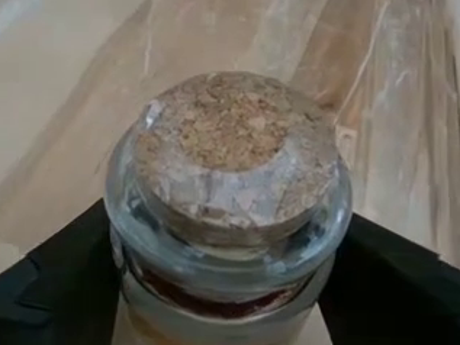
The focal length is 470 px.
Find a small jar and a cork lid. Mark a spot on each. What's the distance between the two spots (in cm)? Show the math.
Small jar: pixel (231, 189), depth ≈ 6.6 cm
Cork lid: pixel (234, 138), depth ≈ 7.1 cm
Offset in the image plane ≈ 0.7 cm
Depth offset = 7.1 − 6.6 = 0.5 cm
Distance = √(offset in the image plane² + depth offset²) = √(0.7² + 0.5²) = 0.9 cm
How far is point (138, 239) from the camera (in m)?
0.071
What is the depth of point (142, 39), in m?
0.183
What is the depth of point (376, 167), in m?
0.151
